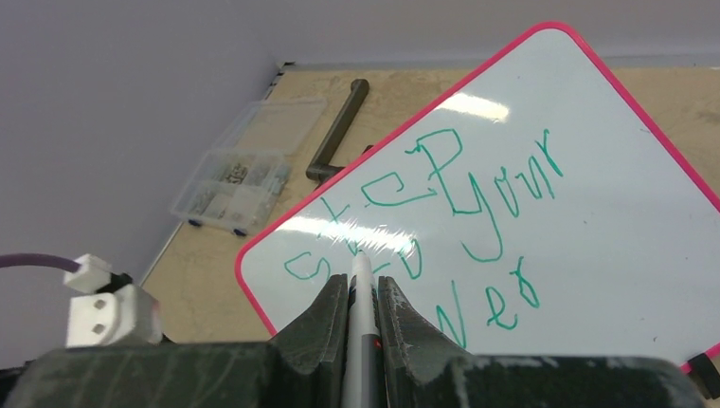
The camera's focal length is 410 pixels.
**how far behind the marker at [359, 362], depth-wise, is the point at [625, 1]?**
It's 357 mm farther away.

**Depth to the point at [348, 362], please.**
Roughly 95 mm from the viewpoint.

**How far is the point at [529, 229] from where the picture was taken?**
The camera is 315 mm from the point at [529, 229].

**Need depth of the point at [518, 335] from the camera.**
Around 313 mm.

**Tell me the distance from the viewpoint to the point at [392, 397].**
74 mm, roughly.

